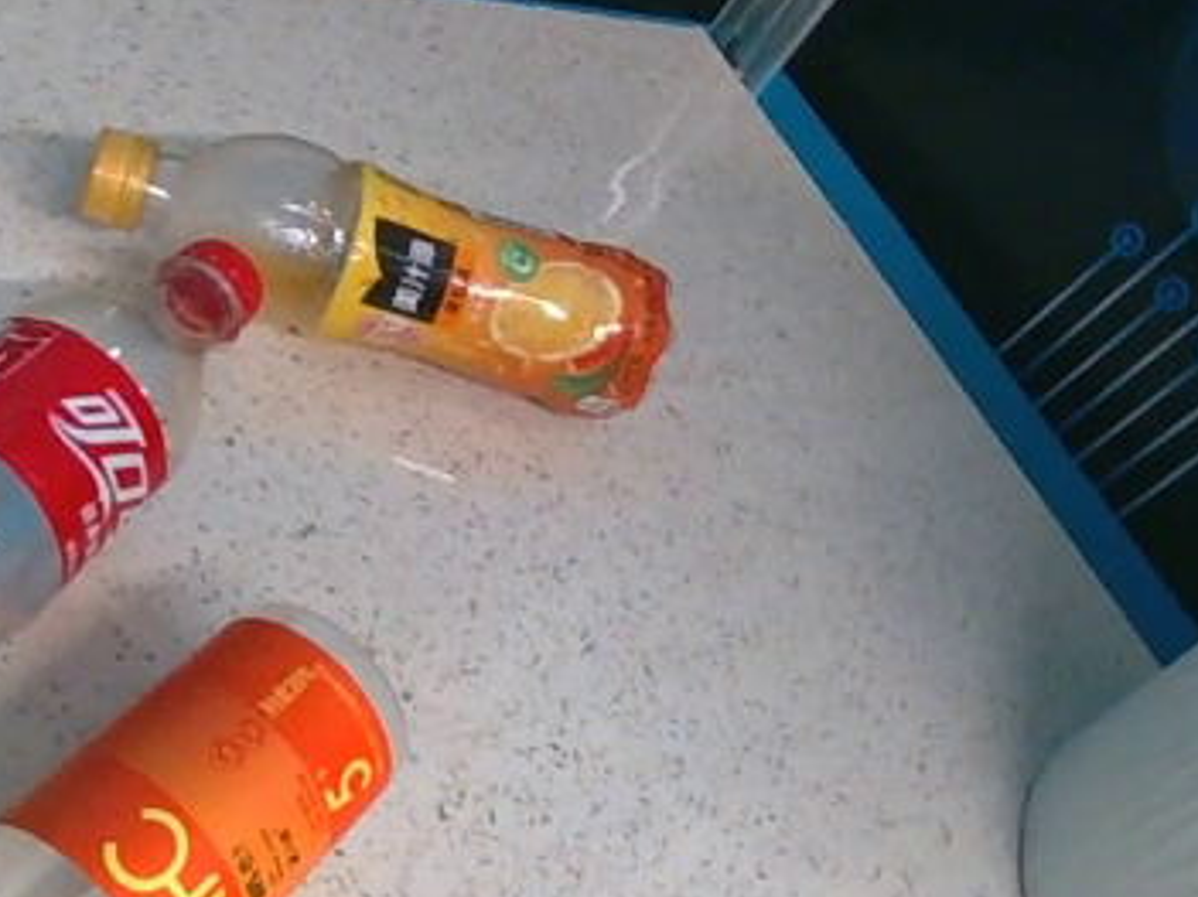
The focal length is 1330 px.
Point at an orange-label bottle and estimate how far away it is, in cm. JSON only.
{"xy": [206, 803], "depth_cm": 28.2}
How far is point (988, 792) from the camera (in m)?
0.503
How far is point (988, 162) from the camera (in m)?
0.745
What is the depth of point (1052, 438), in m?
0.719
